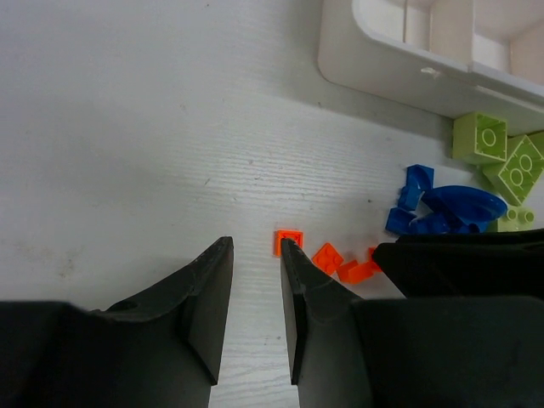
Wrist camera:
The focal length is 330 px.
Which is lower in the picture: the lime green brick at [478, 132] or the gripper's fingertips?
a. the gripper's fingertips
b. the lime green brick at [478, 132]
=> a
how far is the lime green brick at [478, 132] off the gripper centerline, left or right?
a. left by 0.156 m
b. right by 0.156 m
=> b
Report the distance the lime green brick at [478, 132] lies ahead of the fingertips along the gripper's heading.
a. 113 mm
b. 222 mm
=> a
